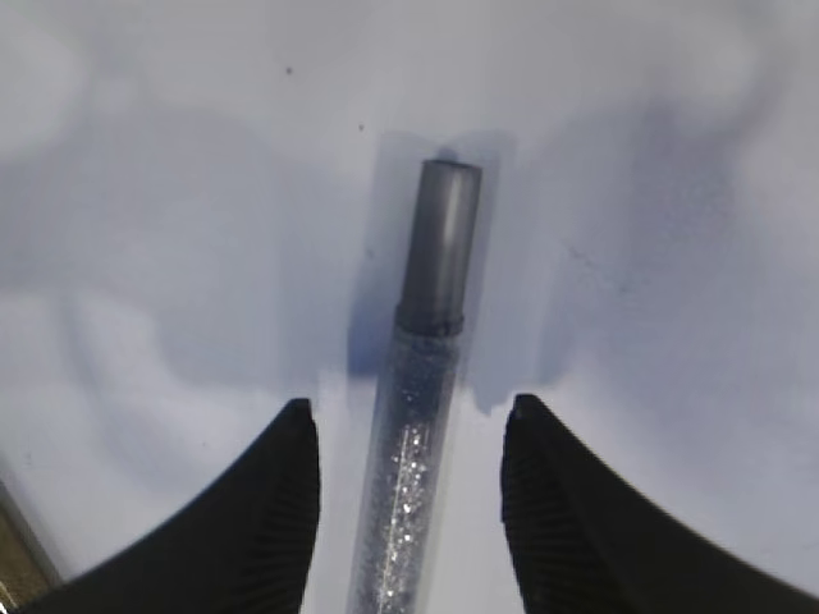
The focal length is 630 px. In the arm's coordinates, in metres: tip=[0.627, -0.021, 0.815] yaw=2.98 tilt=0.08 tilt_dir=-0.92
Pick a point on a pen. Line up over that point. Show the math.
Pen: at (417, 424)
Spot straight below the gripper: (407, 395)
Offset right in the image ≈ 0.002 m
Offset up in the image ≈ -0.007 m
Image right, in the arm's axes = (cos(yaw), sin(yaw)) = (cos(2.98), sin(2.98)) = (-0.987, 0.161)
Image up, in the arm's axes = (-sin(yaw), cos(yaw)) = (-0.161, -0.987)
Move = offset right · image right + offset up · image up = 0.002 · (-0.987, 0.161) + (-0.007) · (-0.161, -0.987) = (-0.001, 0.007) m
Target = tip + move = (0.627, -0.021) + (-0.001, 0.007) = (0.626, -0.014) m
Distance to move = √((-0.001)² + 0.007²) = 0.007 m
Lined up already (within 0.02 m)? 0.007 < 0.02, so yes
